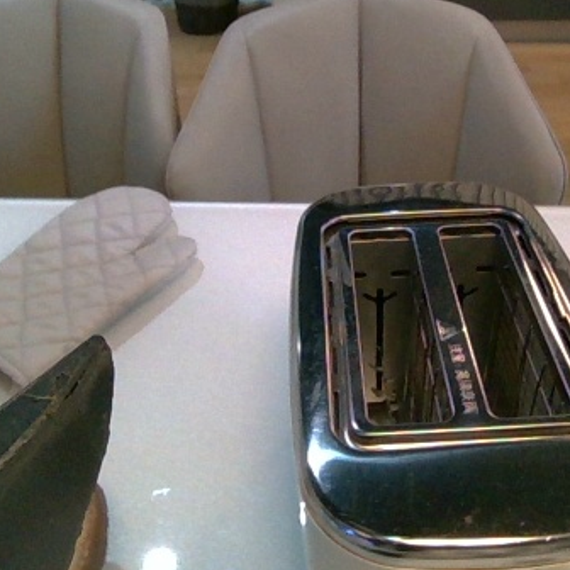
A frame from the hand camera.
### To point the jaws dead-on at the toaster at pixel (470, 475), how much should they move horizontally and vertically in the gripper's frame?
Slide 0.045 meters right and 0.149 meters down.

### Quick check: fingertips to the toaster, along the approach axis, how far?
0.099 meters forward.

